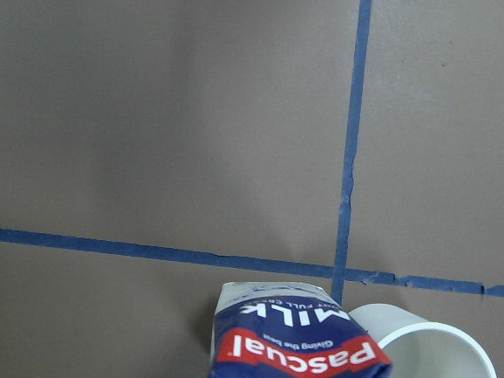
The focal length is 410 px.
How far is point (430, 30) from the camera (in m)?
0.344
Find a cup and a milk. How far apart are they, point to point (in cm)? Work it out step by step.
Cup: at (432, 371), depth ≈ 30.0 cm
Milk: at (296, 363), depth ≈ 16.2 cm
Gap across the image ≈ 12.5 cm
Depth gap = 30.0 - 16.2 = 13.8 cm
Distance = √(gap across the image² + depth gap²) = √(12.5² + 13.8²) = 18.6 cm
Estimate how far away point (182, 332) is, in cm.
31.5
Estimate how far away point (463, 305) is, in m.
0.340
